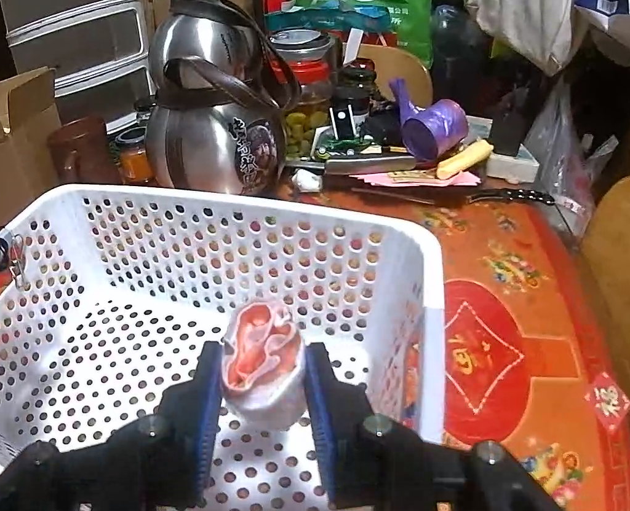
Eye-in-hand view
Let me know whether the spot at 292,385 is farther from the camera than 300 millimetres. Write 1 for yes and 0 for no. 0
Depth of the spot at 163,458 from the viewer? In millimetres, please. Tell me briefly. Looks like 68 millimetres.
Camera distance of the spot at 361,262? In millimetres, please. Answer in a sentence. It's roughly 247 millimetres from the lens.
